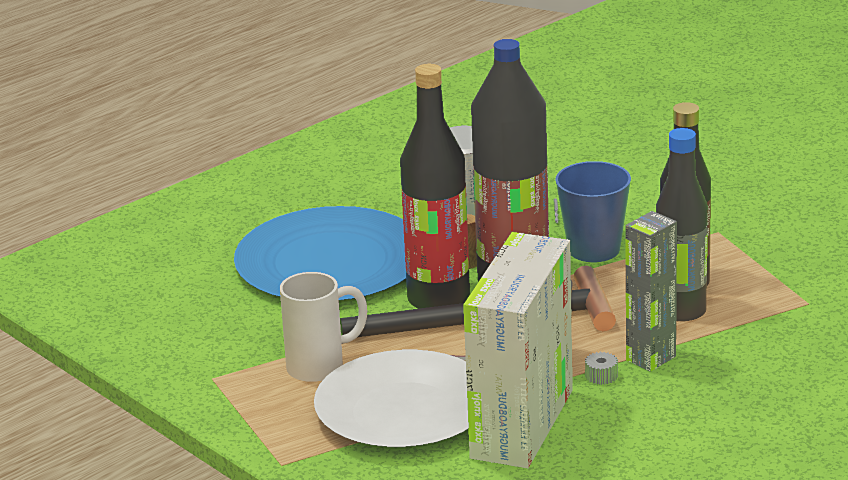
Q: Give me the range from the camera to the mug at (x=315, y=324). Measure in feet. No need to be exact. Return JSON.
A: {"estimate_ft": 9}
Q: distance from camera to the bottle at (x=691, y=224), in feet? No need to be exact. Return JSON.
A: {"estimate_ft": 10}
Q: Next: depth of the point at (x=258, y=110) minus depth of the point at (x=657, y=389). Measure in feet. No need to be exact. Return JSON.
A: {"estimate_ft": 8}
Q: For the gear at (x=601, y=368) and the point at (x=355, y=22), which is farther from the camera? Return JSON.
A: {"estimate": "point at (x=355, y=22)"}
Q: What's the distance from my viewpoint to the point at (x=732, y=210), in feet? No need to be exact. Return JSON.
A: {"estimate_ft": 11}
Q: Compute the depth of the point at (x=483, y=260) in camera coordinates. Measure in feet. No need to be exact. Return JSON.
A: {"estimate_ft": 10}
